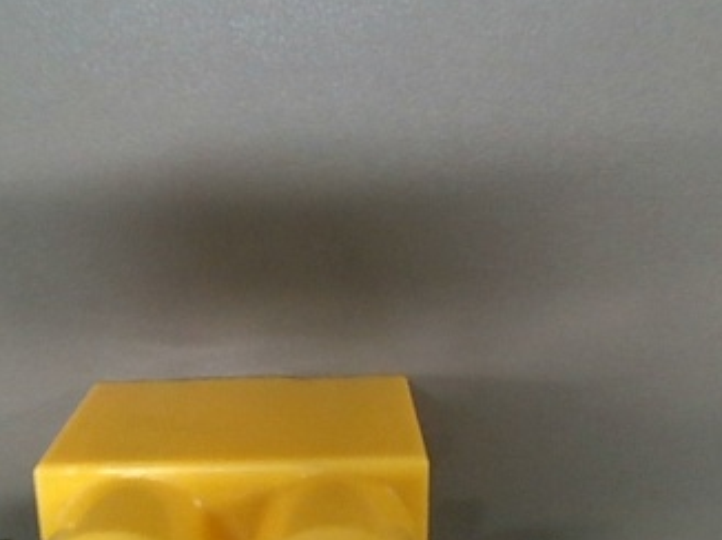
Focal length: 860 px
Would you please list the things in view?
A yellow toy block and a grey surface.
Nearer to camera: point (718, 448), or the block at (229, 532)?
The block at (229, 532).
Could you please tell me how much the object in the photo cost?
I can't tell its price from a photo.
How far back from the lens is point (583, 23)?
0.154 meters.
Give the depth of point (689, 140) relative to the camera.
0.160 meters.
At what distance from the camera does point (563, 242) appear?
0.164 meters.
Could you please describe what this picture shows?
A yellow toy building block with rounded studs sits at the bottom of the view against a plain grey surface with a soft dark shadow.
